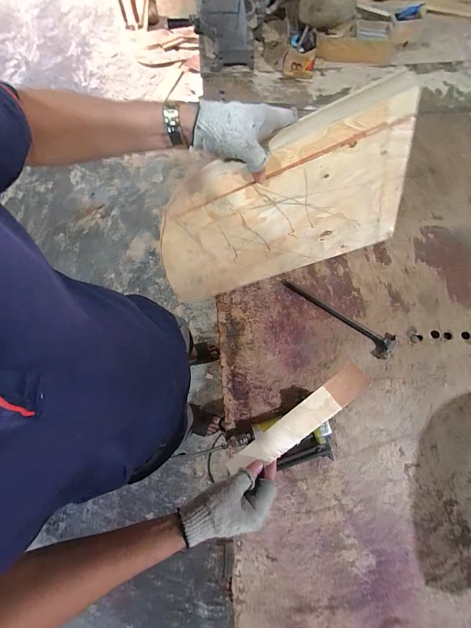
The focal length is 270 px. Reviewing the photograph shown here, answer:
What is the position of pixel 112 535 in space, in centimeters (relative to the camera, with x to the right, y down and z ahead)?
(-16.4, 29.6, 35.6)

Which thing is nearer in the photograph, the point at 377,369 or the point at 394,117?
the point at 394,117

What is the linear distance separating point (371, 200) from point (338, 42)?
88.2 cm

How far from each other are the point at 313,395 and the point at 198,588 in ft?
4.002

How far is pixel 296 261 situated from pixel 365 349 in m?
0.275

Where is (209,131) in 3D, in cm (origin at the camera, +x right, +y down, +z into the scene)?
(-3.3, -23.1, 33.8)

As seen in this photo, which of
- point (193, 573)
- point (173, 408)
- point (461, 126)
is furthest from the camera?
point (193, 573)

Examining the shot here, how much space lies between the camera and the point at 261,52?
0.956 metres

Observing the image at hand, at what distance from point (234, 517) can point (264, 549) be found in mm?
245

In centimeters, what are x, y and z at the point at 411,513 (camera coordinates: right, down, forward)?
(35.8, 40.7, 54.3)

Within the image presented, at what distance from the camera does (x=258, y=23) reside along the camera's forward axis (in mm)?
949

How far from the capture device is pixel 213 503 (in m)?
0.370

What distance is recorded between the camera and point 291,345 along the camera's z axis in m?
0.650

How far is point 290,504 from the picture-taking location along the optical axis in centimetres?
54.8

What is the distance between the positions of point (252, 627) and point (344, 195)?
0.789 meters

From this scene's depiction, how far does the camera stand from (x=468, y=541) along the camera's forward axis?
1.723ft

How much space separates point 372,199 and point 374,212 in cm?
3.4

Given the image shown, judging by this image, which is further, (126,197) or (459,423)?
(126,197)

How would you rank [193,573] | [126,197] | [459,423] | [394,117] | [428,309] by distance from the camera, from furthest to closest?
1. [126,197]
2. [193,573]
3. [428,309]
4. [459,423]
5. [394,117]

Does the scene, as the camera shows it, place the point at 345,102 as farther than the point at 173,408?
No

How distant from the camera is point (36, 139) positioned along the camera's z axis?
1.117ft

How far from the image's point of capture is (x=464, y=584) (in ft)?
1.665

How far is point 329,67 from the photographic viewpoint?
938mm
